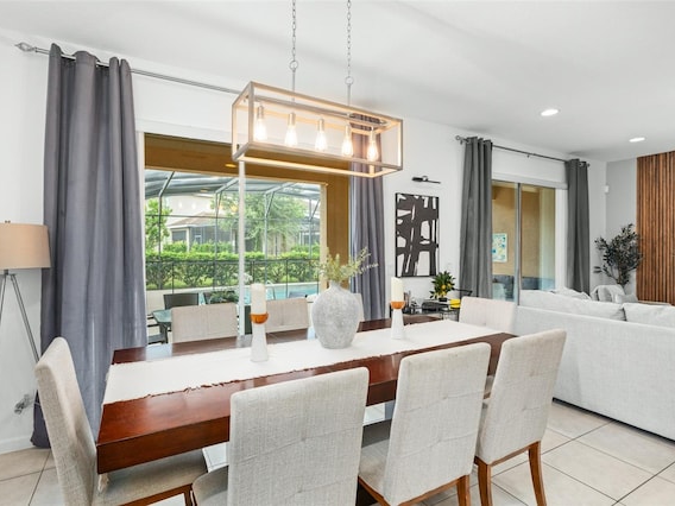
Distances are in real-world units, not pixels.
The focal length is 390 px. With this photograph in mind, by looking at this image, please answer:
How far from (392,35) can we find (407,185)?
6.30ft

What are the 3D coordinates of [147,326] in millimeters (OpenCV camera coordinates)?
(-1533, 591, 3128)

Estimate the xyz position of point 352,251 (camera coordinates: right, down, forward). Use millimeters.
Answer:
(148, -18, 3880)

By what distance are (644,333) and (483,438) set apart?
1697 mm

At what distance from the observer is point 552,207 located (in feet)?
19.8

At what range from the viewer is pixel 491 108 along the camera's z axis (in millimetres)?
3991

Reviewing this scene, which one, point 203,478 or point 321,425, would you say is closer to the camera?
point 321,425

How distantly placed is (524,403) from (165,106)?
3140 mm

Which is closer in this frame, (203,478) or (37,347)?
(203,478)

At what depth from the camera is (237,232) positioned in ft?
11.4

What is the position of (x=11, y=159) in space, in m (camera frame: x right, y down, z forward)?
(-2.17, -0.62, 2.57)

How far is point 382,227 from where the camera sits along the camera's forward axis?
398 cm

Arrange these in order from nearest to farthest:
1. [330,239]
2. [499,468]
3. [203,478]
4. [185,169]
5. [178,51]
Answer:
[203,478] < [499,468] < [178,51] < [185,169] < [330,239]

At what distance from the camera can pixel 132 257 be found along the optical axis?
9.22ft

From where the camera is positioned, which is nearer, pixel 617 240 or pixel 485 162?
pixel 485 162

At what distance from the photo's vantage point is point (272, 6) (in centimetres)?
230

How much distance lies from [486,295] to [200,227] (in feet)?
10.9

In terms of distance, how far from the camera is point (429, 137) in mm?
4490

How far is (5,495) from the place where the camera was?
2106 millimetres

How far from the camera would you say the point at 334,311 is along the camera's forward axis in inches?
81.0

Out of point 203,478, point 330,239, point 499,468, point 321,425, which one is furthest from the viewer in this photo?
point 330,239

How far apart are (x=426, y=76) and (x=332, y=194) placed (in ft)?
5.26

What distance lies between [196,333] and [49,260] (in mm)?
1033
